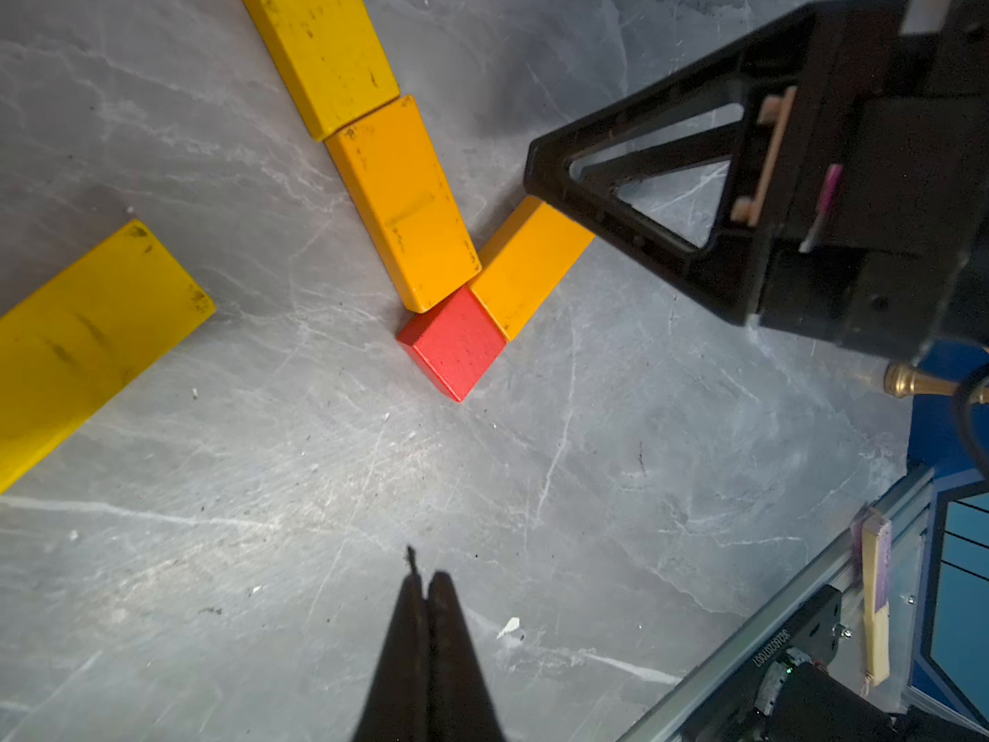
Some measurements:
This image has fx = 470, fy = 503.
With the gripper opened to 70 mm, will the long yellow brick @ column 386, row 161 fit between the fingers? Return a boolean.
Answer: True
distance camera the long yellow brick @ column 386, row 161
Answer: Looks like 5.8 in.
